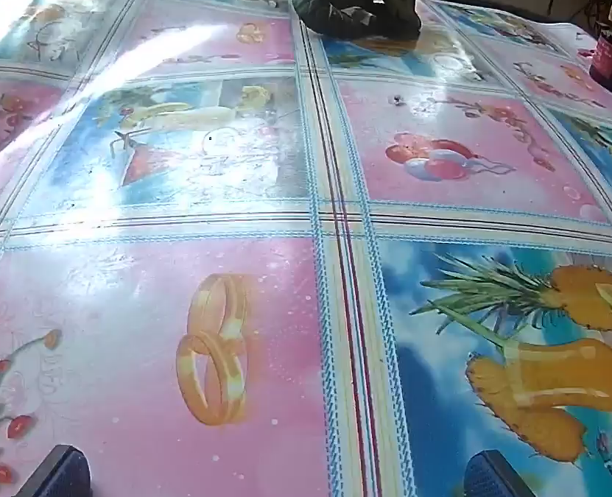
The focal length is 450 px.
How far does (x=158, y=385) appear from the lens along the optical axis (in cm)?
12.0

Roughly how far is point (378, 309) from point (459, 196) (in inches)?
3.03

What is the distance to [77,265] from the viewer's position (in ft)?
0.498

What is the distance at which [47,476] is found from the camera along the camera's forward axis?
0.079m

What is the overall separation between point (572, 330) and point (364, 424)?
0.293 feet

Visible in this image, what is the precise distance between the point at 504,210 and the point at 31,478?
7.74 inches

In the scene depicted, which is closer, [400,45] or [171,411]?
[171,411]

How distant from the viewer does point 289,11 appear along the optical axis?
0.383 meters

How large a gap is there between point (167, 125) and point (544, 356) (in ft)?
0.657

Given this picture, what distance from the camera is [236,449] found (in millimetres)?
108

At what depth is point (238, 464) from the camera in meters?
0.105

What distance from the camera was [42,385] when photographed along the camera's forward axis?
0.117 meters

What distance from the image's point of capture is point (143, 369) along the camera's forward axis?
0.405 ft

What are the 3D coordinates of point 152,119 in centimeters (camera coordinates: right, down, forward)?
(-8.0, -7.2, 22.7)

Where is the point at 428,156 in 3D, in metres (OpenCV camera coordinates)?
(0.059, -0.046, 0.211)

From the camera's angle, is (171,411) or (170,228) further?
(170,228)

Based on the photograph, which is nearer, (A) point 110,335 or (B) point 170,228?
(A) point 110,335

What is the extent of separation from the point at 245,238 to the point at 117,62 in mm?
207

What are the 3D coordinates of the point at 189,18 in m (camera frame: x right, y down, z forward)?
(-0.091, -0.196, 0.336)

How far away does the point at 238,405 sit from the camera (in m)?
0.118

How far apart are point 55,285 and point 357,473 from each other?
0.120 meters

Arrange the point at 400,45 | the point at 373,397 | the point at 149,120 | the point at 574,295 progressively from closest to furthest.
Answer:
the point at 373,397 → the point at 574,295 → the point at 149,120 → the point at 400,45

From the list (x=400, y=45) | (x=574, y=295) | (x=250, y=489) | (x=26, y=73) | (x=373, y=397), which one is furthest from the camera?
(x=400, y=45)
